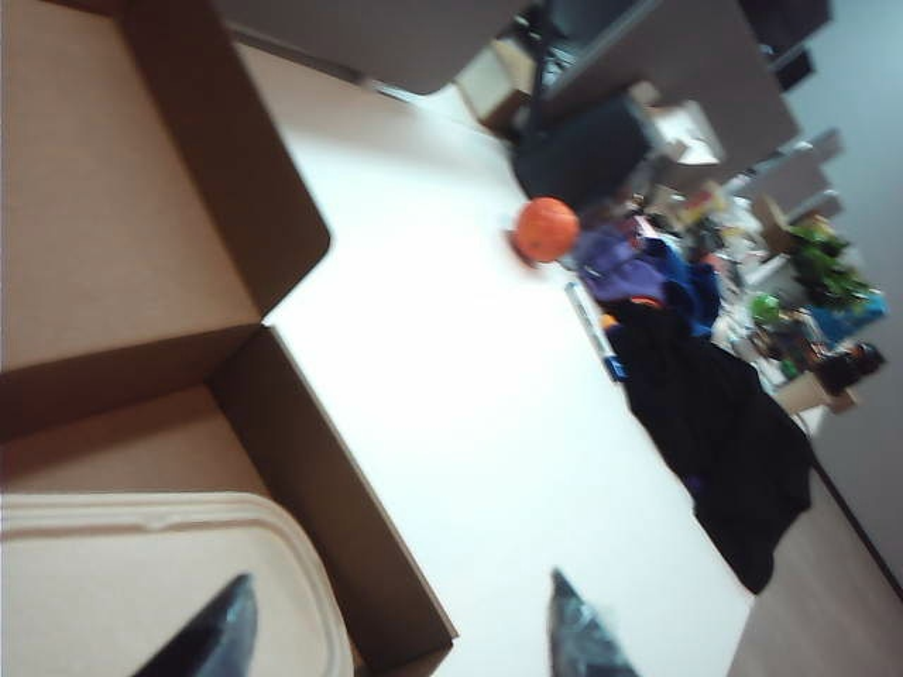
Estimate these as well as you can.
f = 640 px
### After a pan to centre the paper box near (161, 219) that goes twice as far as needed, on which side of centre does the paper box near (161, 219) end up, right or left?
right

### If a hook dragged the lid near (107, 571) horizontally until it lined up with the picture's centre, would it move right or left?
right

